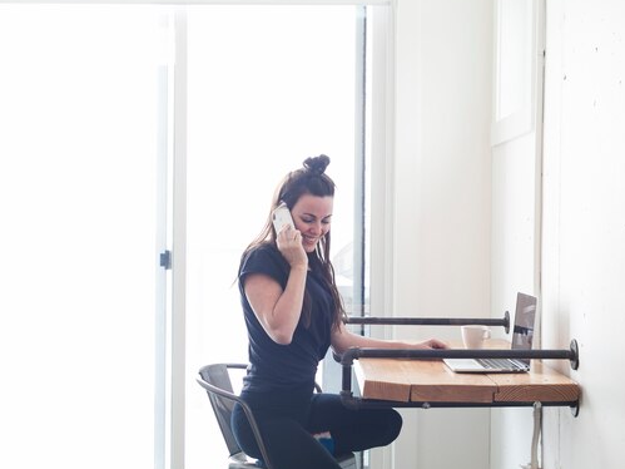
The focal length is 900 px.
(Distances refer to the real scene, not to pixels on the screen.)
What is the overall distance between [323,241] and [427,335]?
3.51 ft

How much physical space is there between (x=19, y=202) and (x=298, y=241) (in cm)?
179

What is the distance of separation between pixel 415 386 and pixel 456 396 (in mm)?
104

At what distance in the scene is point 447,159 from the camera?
3.53 metres

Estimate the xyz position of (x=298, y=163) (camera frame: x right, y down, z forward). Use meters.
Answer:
(-0.06, -0.29, 3.76)

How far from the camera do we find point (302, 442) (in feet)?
7.22

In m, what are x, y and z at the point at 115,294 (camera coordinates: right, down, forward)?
(-0.81, 0.24, 3.71)

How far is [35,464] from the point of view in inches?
146

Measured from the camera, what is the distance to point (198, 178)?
12.2ft

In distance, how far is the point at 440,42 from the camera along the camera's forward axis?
11.6 ft

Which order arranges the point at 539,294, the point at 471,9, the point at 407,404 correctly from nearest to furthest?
the point at 407,404, the point at 539,294, the point at 471,9

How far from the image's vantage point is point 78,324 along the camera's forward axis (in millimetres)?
3706

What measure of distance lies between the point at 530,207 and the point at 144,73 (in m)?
1.73

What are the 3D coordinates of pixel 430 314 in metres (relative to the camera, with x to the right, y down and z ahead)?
(0.46, 0.31, 3.54)

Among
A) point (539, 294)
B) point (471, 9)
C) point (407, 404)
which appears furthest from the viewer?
point (471, 9)

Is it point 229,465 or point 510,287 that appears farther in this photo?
point 510,287

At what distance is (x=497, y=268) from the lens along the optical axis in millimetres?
3383

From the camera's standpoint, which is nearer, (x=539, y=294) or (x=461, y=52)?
(x=539, y=294)

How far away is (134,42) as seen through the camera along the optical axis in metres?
3.71

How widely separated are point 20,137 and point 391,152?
5.01 ft

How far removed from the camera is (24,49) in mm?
3708

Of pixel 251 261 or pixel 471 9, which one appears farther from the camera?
pixel 471 9

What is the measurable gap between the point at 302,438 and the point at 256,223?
164cm
